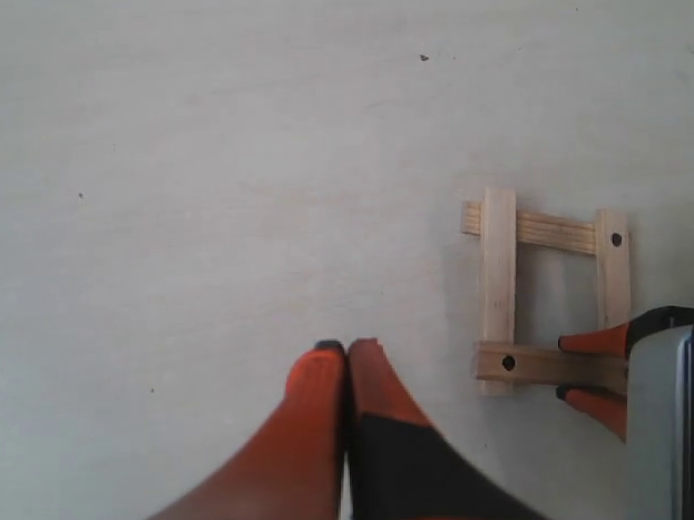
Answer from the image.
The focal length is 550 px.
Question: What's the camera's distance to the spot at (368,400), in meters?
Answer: 0.091 m.

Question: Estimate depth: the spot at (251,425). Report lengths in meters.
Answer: 0.281 m or so.

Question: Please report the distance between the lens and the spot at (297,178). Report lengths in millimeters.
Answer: Around 319 mm.

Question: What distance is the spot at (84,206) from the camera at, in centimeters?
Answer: It's roughly 29.0 cm from the lens.

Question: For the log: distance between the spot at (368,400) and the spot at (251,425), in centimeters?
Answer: They're about 20.6 cm apart.

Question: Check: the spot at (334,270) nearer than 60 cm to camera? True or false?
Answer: true

